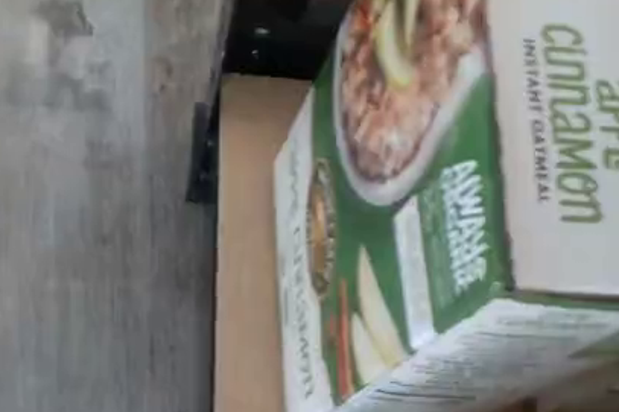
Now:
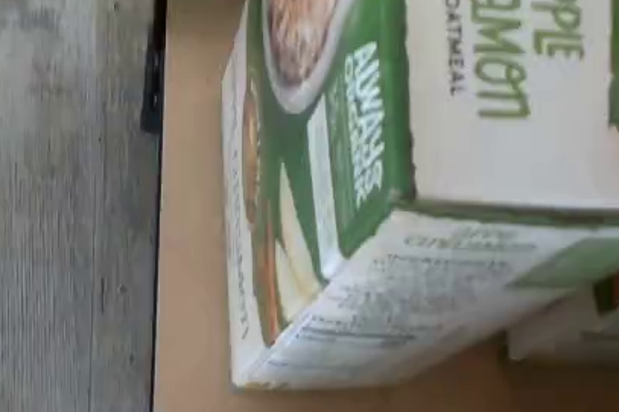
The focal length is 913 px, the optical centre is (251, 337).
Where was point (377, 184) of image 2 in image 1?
[480, 277]
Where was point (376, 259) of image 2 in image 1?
[466, 335]
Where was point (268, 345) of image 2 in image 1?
[337, 405]
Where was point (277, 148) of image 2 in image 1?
[355, 233]
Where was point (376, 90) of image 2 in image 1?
[477, 199]
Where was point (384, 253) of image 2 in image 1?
[475, 330]
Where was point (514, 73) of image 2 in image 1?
[589, 185]
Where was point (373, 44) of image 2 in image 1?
[473, 162]
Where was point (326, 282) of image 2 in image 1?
[413, 352]
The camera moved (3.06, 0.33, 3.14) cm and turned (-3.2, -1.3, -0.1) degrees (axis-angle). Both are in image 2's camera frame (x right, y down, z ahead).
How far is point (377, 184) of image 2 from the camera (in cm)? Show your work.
Same point in image 1: (480, 277)
Lens distortion: small
Without the rotation = (480, 277) rotated by (3.2, 1.3, 0.1) degrees = (504, 225)
Disparity in x = 504 − 377 = 127 px
Pixels from centre = 504 − 251 = 253 px
Depth = (focal length × move right − pixels from centre × move ahead) / disparity = (913 × 3.06 − 253 × 3.14) / 127 = (2793.78 − 794.42) / 127 = 1999.36 / 127 = 15.7 cm
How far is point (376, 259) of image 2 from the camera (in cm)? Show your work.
Same point in image 1: (466, 335)
Lens distortion: small
Without the rotation = (466, 335) rotated by (3.2, 1.3, 0.1) degrees = (488, 284)
Disparity in x = 488 − 376 = 112 px
Pixels from centre = 488 − 251 = 237 px
Depth = (focal length × move right − pixels from centre × move ahead) / disparity = (913 × 3.06 − 237 × 3.14) / 112 = (2793.78 − 744.18) / 112 = 2049.6 / 112 = 18.3 cm
